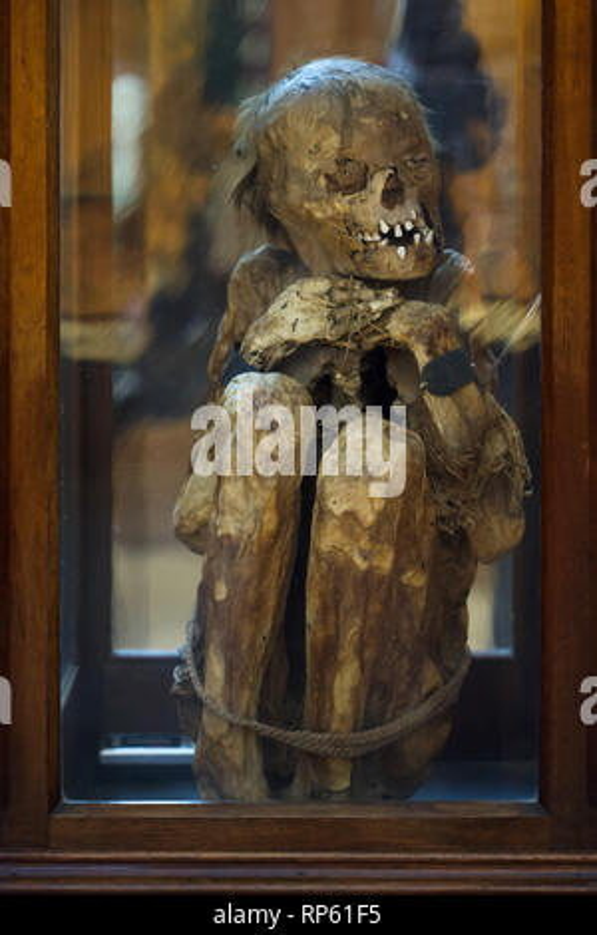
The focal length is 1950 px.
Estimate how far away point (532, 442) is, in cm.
158.1
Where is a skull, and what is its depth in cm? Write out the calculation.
Location: (349, 172)
Opposite edges: (297, 70), (402, 279)
Size in pixels = √((402 − 297)² + (279 − 70)²) = 234 px
Physical size ≈ 20.0 cm
Depth = focal length × physical size ÷ size in pixels = 1950 × 20.0 ÷ 234 = 166.7 cm
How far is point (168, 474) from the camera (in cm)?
173.8
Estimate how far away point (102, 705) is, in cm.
170.3
